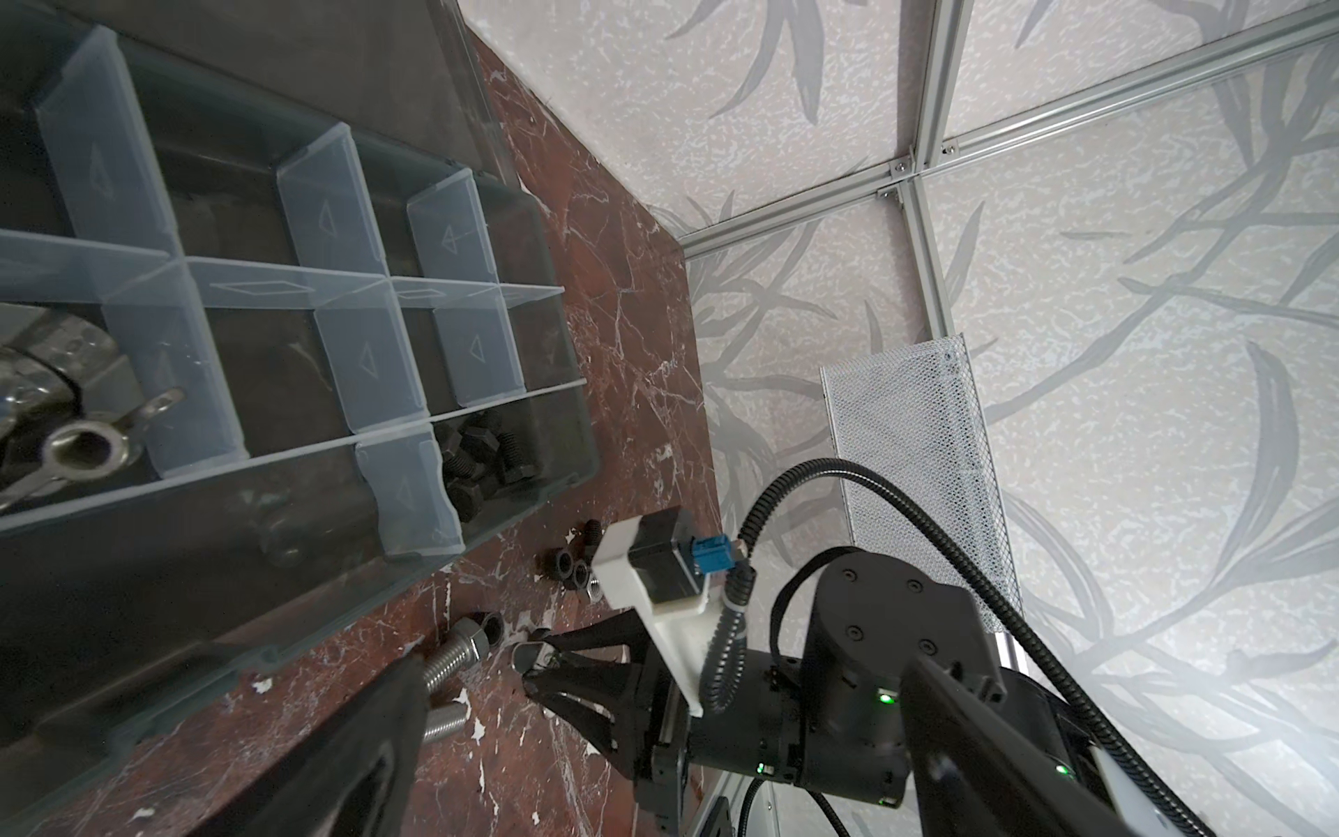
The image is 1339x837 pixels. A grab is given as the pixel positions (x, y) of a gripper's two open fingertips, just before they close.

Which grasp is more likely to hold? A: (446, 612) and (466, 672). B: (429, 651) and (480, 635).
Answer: A

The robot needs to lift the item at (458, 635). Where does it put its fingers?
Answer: [[434, 593], [472, 693]]

